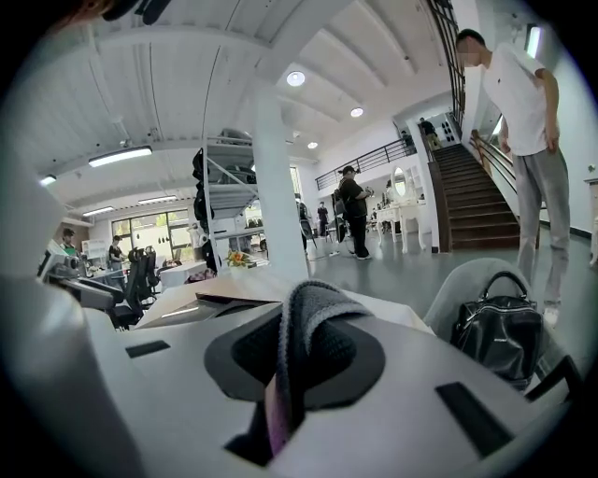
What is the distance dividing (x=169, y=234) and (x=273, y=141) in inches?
199.79

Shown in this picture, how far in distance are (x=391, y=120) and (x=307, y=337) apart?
661.4cm

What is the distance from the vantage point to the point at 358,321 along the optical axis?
0.07m

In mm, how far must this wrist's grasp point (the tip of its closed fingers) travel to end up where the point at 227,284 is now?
599

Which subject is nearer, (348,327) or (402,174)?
(348,327)

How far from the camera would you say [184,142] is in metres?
1.87

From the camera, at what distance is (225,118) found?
173.6cm

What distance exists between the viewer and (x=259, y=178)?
1174 millimetres

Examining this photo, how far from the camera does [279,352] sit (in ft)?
0.27

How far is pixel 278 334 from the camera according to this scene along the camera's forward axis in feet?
0.28

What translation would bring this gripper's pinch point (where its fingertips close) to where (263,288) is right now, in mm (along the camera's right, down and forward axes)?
(-123, 145, 388)

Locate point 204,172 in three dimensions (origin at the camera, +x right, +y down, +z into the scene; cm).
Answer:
(-78.8, -51.6, 99.2)

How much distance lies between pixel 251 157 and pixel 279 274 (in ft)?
4.69

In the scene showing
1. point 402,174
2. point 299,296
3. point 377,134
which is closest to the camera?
point 299,296

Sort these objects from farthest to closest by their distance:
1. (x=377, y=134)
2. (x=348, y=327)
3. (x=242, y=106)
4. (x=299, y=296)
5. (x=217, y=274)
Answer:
(x=377, y=134), (x=242, y=106), (x=217, y=274), (x=299, y=296), (x=348, y=327)

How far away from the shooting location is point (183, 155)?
2.29m

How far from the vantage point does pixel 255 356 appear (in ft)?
0.22

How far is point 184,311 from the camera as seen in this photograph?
231 mm

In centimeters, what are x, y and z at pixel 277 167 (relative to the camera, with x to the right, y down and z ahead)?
(-18.5, -56.0, 111.5)

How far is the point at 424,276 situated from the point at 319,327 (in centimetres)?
177.5

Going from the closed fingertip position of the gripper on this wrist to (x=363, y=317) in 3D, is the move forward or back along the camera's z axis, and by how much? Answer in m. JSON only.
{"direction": "back", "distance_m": 0.032}

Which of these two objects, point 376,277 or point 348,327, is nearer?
point 348,327

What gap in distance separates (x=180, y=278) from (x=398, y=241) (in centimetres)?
413.2

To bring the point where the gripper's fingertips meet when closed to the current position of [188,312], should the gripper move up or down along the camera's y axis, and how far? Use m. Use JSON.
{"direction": "down", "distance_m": 0.110}

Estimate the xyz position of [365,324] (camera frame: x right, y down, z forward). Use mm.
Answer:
(37, 51, 67)

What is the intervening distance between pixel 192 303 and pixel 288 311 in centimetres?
31.9

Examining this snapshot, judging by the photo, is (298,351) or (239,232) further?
(239,232)
